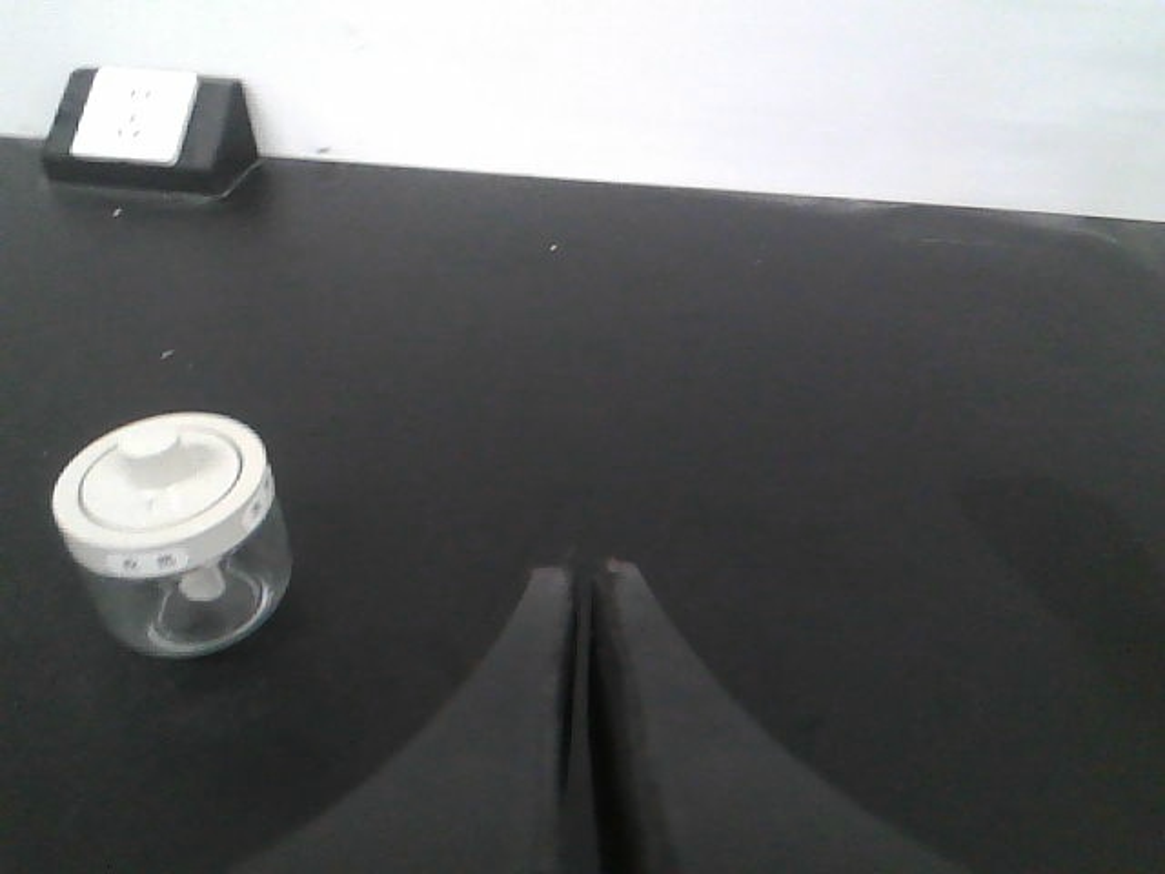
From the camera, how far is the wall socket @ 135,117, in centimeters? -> 74.4
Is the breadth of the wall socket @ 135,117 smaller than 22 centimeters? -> Yes
